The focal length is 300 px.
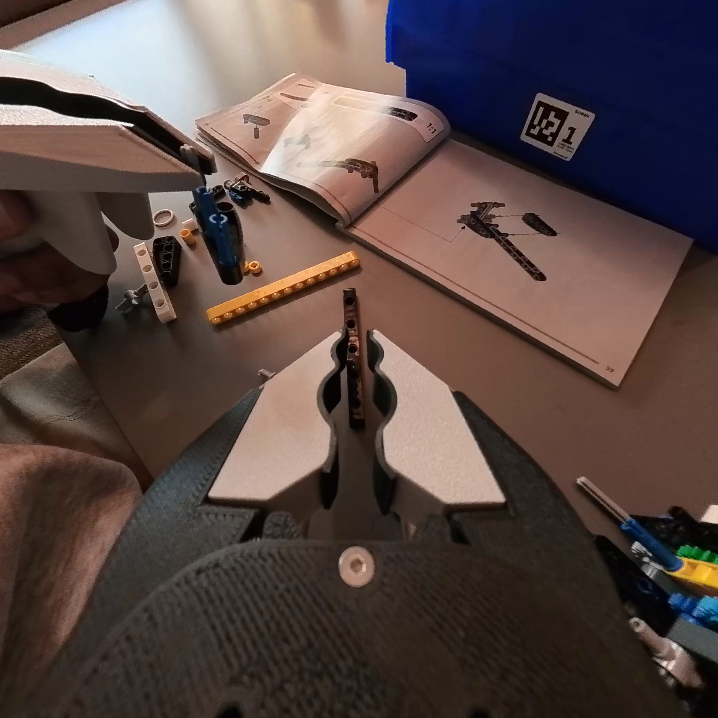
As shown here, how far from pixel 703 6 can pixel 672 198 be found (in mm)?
89

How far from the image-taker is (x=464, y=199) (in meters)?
0.218

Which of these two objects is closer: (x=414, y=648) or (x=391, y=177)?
(x=414, y=648)

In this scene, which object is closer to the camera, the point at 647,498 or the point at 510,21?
the point at 647,498

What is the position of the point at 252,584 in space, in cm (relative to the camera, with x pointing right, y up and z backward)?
(-1.7, -3.6, -4.8)

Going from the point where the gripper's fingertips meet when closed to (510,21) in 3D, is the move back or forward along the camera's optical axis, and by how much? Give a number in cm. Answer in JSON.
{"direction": "forward", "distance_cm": 2.8}

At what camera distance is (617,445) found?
0.491ft

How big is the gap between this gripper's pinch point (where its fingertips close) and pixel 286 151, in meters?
0.184

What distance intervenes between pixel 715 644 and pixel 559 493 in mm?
76

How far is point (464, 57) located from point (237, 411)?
0.280 metres

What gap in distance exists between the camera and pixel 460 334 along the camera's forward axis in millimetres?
179

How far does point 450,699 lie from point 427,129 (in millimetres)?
292

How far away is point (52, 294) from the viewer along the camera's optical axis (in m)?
0.159

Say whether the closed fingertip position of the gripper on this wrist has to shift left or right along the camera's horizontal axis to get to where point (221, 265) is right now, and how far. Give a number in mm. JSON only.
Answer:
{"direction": "left", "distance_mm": 48}

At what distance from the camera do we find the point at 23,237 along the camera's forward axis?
13.7cm

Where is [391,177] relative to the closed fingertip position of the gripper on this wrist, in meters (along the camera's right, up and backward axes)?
(0.024, 0.117, -0.067)

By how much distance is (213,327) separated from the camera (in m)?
0.190

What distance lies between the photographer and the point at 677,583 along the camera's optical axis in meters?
0.103

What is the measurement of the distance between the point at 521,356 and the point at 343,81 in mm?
314

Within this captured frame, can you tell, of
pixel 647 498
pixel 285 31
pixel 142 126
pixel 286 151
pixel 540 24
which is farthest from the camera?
pixel 285 31

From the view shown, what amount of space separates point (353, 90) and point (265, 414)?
0.317m

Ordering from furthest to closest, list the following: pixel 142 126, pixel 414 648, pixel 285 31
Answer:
1. pixel 285 31
2. pixel 142 126
3. pixel 414 648

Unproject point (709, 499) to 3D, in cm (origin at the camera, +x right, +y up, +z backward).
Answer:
(16.1, -6.4, -13.8)

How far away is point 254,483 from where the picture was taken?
67 millimetres

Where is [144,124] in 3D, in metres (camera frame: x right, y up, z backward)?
(-0.072, 0.079, -0.101)

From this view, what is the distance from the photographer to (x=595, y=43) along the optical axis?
16.1 centimetres

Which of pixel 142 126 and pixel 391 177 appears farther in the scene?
pixel 391 177
